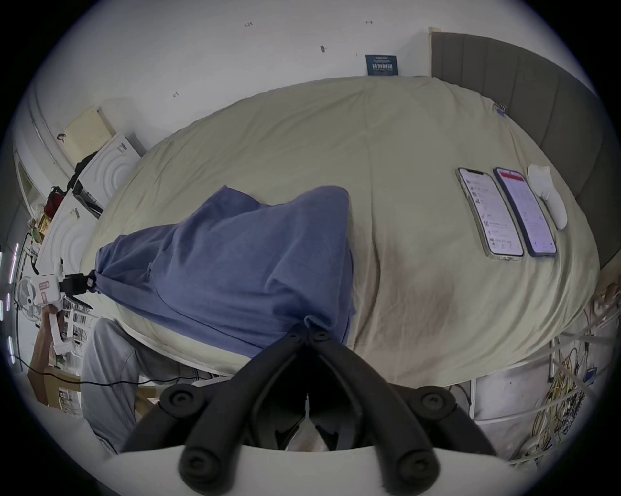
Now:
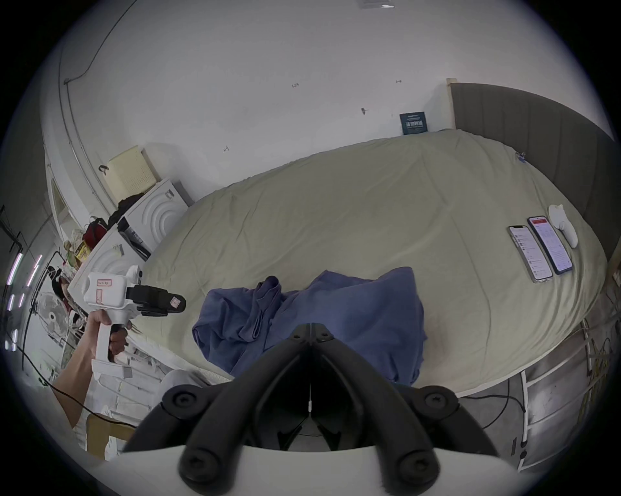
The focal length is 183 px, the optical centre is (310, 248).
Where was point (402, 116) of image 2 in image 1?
[368, 57]
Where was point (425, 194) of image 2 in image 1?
[345, 120]
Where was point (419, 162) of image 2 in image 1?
[360, 93]
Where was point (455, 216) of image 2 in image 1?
[373, 144]
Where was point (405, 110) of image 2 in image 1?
[373, 52]
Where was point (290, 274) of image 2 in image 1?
[170, 214]
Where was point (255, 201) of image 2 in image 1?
[184, 144]
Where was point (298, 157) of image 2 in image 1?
[248, 96]
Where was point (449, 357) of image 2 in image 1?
hidden
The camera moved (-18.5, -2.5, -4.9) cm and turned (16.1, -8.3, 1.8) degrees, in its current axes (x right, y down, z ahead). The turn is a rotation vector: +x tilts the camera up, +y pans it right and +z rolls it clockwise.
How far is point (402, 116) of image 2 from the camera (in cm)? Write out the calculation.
Match in image 1: (368, 57)
Lens distortion: too large to triangulate
Depth ≈ 85.0 cm
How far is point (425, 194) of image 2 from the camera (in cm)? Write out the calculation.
Match in image 1: (345, 120)
Lens distortion: too large to triangulate
Depth ≈ 40.2 cm
